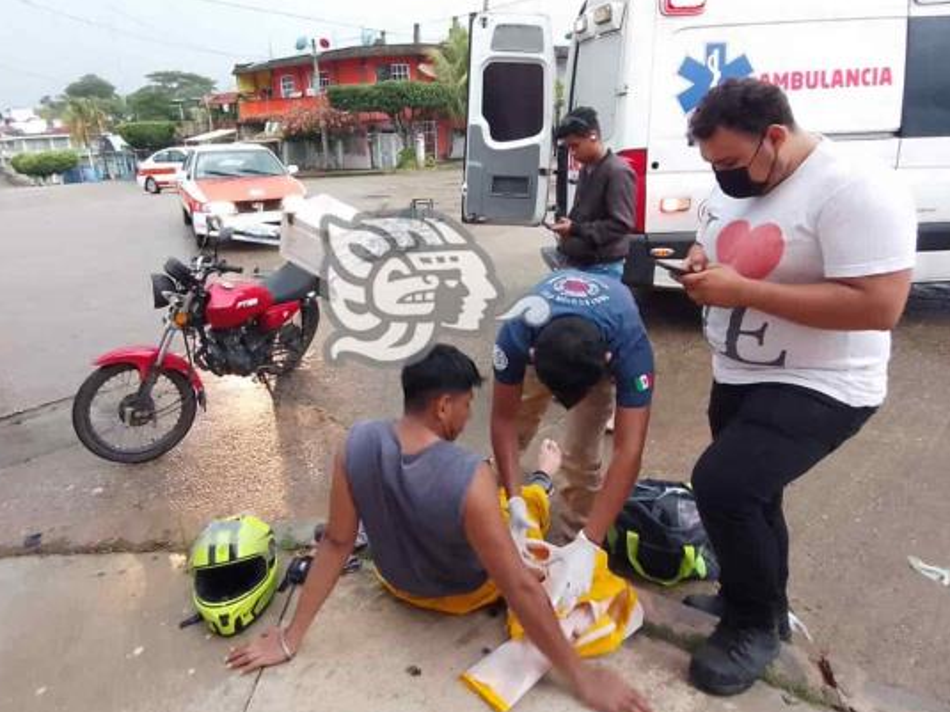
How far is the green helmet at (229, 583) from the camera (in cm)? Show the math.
Opposite edges: (233, 515), (233, 636)
Real size ≈ 39.2 cm
Size in the image = 636 − 515 = 121 px
Focal length ≈ 620 px
Distance = focal length × real size ÷ size in the image = 620 × 39.2 ÷ 121 = 200.9 cm
